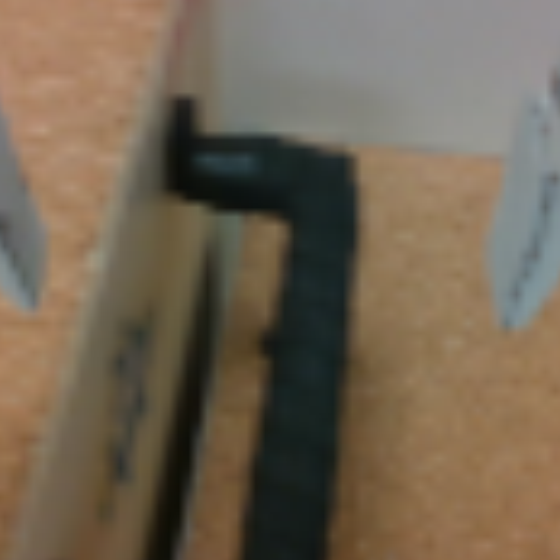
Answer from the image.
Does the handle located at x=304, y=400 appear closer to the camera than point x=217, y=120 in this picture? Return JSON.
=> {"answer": true}
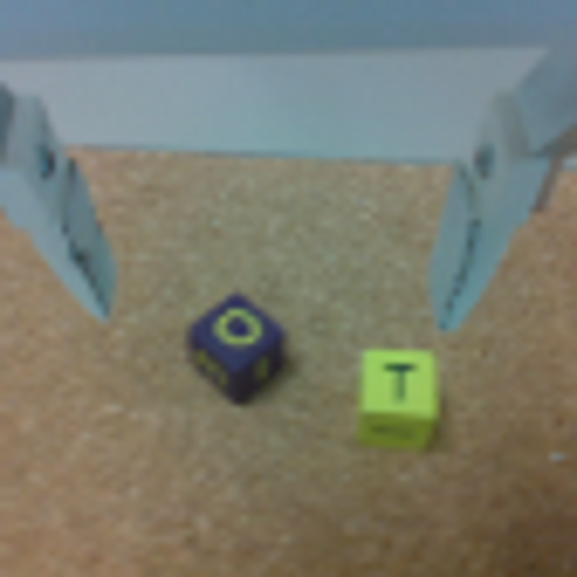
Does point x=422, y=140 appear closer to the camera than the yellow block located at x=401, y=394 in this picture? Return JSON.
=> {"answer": false}
